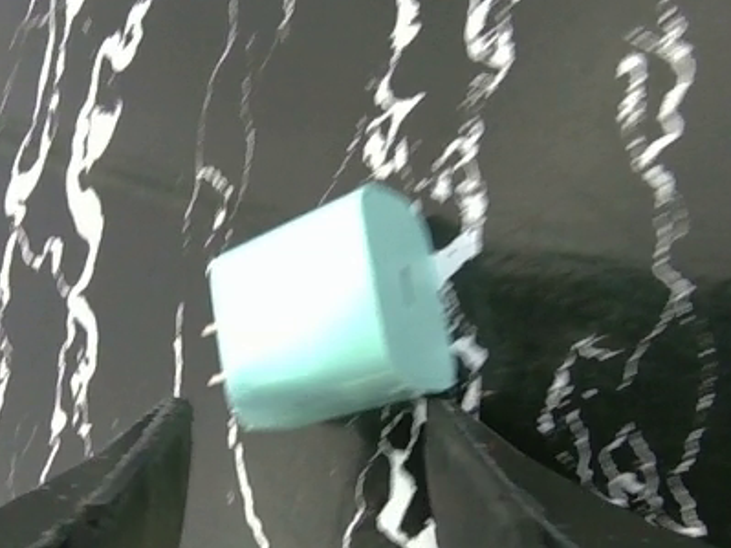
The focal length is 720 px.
1. How far from the camera would you say the point at (109,400) is?
21.6 cm
2. How far from the camera would you say the point at (645,345) is?
13.3 cm
3. How far from the camera would you say the point at (526,195) is?
15.1 cm
4. How far from the camera would you say the point at (316,43) is?
19.0 cm
5. How far from the camera would you say the point at (557,501) is?
9.1 cm
